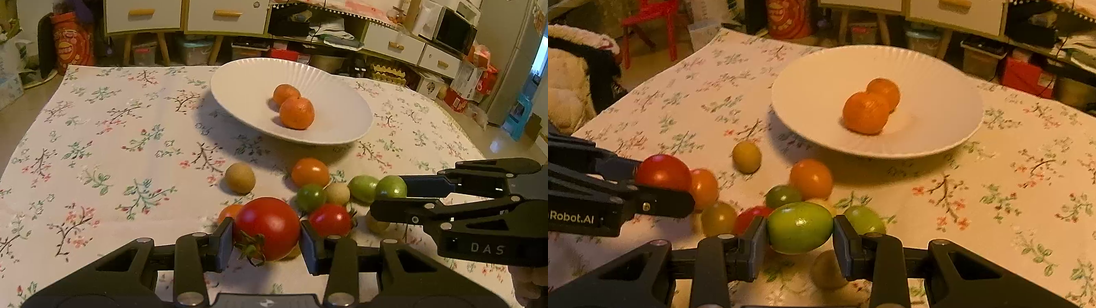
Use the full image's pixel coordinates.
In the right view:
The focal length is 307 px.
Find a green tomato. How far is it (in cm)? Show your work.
Location: (800, 228)
Endpoints: (799, 202), (802, 254)
Apparent size = √((802 − 799)² + (254 − 202)²) = 52 px
Real size ≈ 2.5 cm
Depth = focal length × real size / apparent size = 307 × 2.5 / 52 = 14.8 cm
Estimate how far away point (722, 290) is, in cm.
6.5
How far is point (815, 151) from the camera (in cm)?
28.7
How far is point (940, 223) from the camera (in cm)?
20.7
